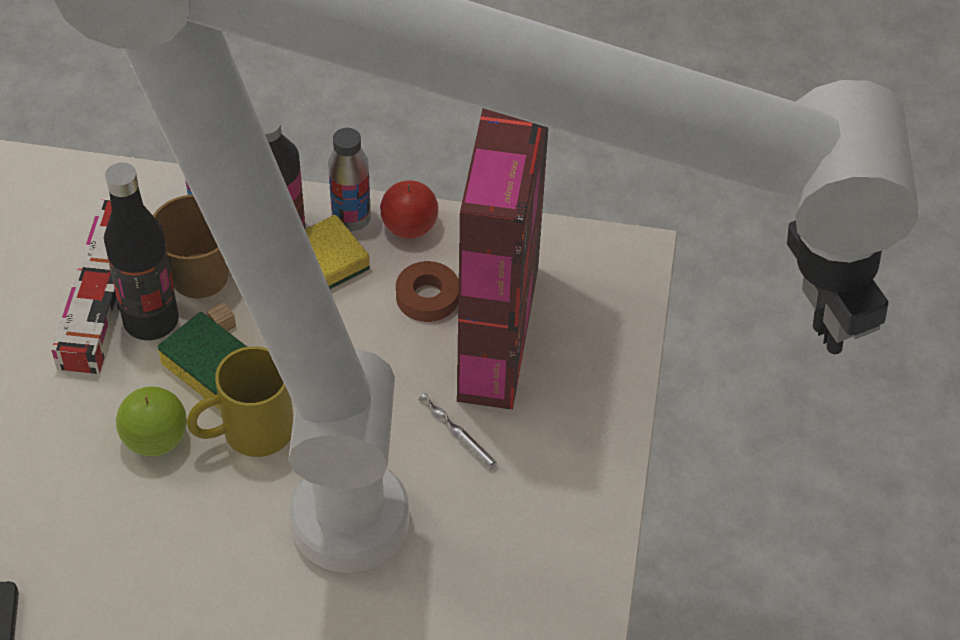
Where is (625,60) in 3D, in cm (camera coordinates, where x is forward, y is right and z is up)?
(125.1, 10.2, 18.2)

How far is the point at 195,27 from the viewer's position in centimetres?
121.7

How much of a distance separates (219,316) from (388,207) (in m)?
0.22

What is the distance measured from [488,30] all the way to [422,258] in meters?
0.77

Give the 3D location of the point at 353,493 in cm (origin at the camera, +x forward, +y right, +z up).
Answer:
(166.2, -11.8, -16.2)

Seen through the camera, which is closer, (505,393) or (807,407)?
(505,393)

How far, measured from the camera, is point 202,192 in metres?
1.34

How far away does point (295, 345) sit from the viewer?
4.850 feet

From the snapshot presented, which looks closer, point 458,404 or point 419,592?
point 419,592

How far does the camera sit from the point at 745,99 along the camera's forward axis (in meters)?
1.27

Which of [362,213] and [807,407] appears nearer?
[362,213]

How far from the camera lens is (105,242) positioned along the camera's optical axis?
1.80 m

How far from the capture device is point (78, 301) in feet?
6.18

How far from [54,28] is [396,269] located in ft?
4.94

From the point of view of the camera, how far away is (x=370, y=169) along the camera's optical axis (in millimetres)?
3033

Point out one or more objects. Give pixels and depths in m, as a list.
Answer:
- box (498, 256): 1.660 m
- mug (248, 420): 1.762 m

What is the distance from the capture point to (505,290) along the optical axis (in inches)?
66.89

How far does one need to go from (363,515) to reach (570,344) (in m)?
0.34
